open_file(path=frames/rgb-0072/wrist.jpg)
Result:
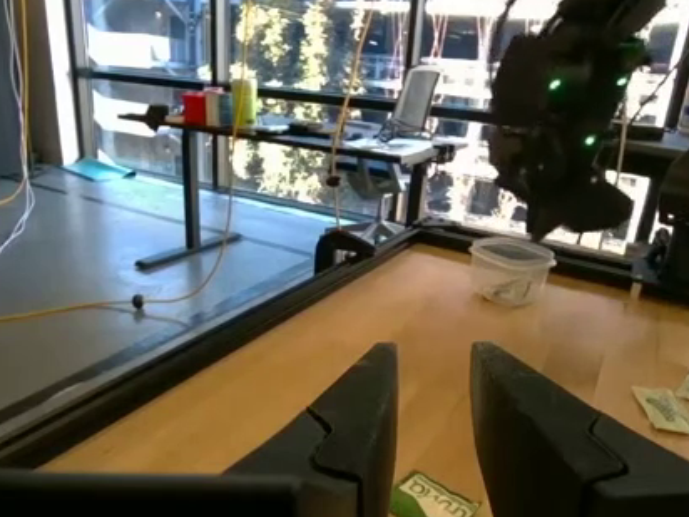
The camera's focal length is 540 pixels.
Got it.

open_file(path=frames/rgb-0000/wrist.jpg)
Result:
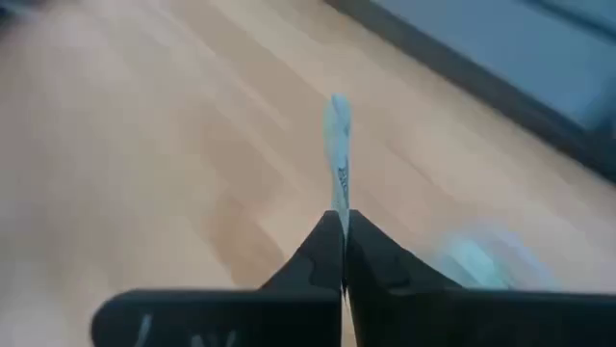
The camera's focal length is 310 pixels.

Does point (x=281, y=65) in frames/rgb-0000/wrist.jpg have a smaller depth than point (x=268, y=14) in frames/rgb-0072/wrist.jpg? Yes.
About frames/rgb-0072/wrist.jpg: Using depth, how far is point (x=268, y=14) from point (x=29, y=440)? 142.4 inches.
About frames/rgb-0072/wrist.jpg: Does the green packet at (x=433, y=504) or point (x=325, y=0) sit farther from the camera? Point (x=325, y=0).
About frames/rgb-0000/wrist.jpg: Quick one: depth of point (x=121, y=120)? 14.1 inches.
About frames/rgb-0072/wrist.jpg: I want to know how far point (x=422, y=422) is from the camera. 16.2 inches.
